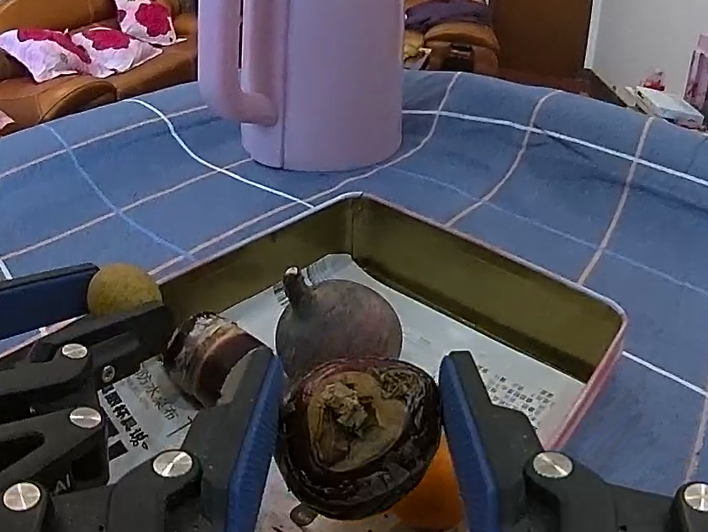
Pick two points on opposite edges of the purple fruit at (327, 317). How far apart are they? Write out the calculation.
True size: about 4.3 cm
Opposite edges: (276, 330), (388, 303)
Size in the image = sqrt((388 - 276)^2 + (330 - 303)^2) = 115 px
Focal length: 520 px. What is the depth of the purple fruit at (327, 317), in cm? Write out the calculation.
Distance from the camera = focal length * true size / size in the image = 520 * 4.3 / 115 = 19.4 cm
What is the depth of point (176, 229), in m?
0.305
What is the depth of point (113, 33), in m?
2.291
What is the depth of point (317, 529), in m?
0.149
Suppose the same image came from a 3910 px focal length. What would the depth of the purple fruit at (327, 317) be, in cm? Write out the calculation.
Distance from the camera = focal length * true size / size in the image = 3910 * 4.3 / 115 = 146.2 cm
